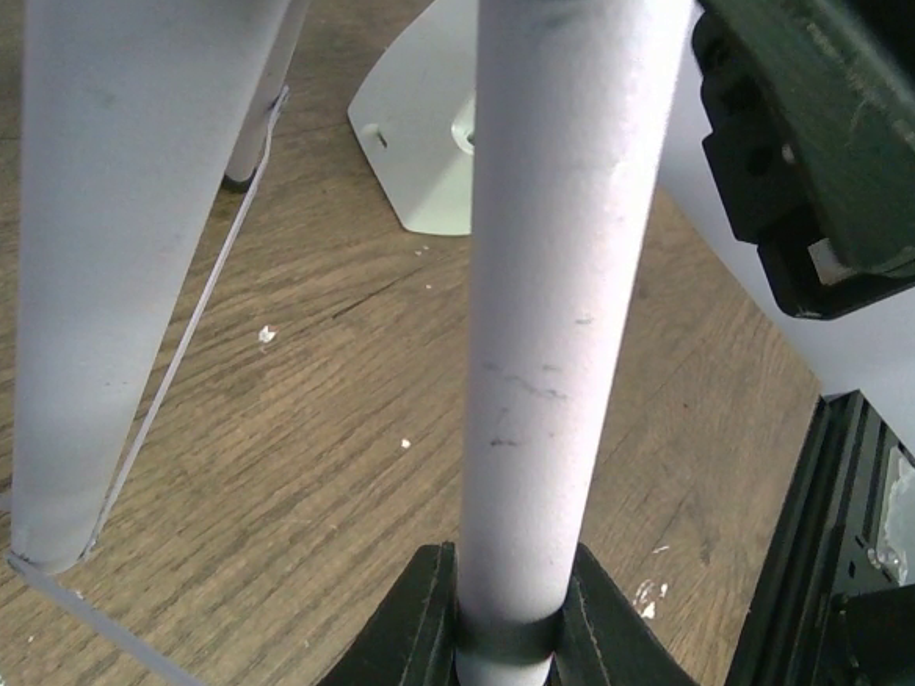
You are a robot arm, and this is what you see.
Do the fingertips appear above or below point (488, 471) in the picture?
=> below
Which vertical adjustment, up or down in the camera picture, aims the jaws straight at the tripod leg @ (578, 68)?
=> up
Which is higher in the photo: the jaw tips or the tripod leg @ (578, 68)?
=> the tripod leg @ (578, 68)
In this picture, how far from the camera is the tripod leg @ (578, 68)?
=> 1.4 inches
